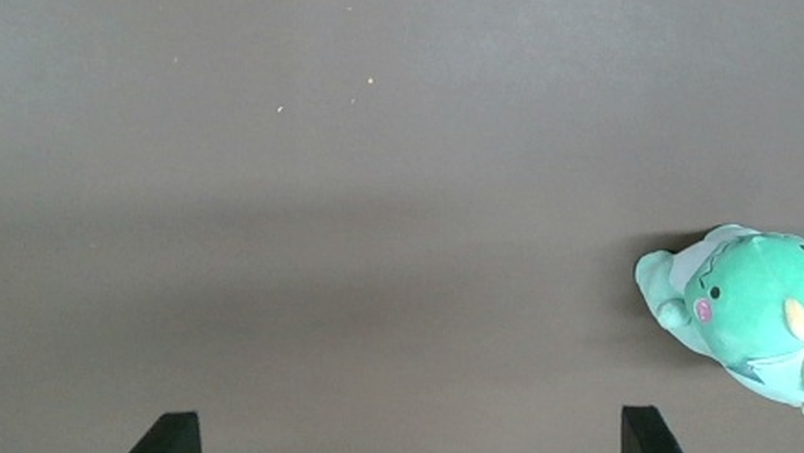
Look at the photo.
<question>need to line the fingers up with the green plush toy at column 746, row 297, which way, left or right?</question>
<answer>Right</answer>
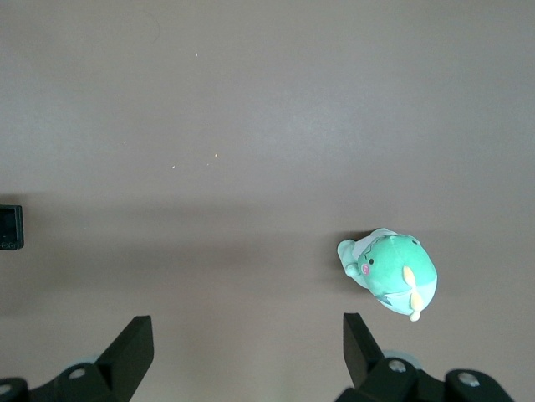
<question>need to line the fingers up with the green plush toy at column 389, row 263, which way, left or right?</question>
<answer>Right</answer>
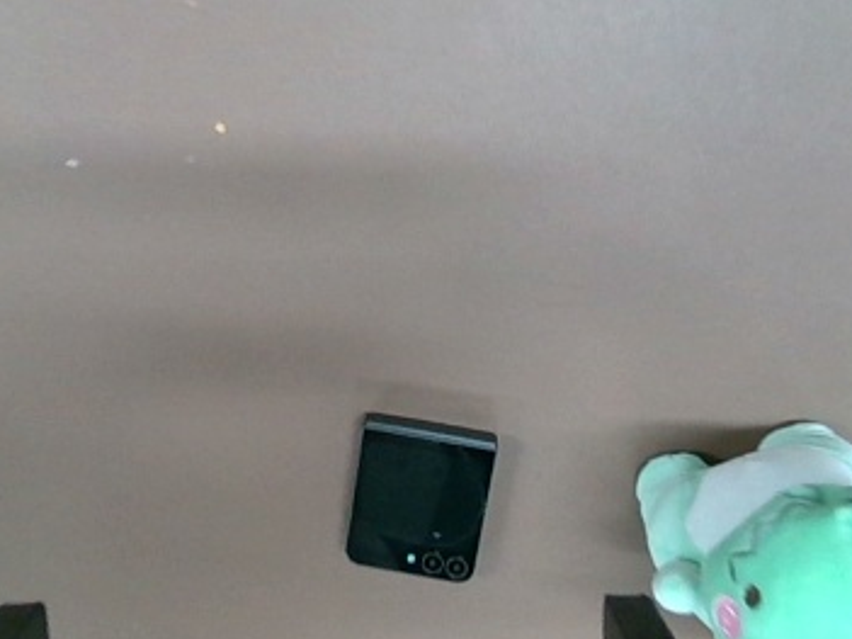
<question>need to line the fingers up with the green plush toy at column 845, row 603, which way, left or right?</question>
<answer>Right</answer>
